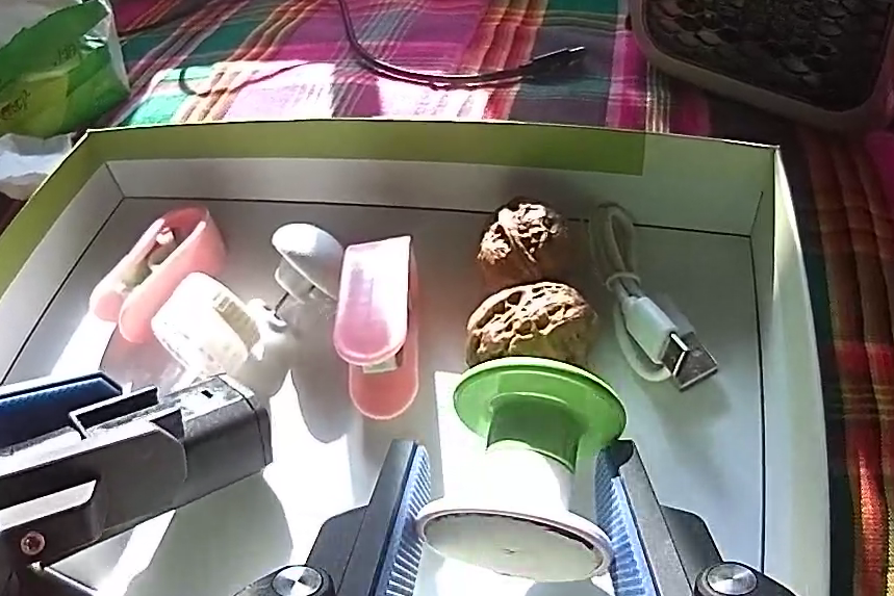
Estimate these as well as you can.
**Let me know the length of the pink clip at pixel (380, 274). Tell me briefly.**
close to 4.6 cm

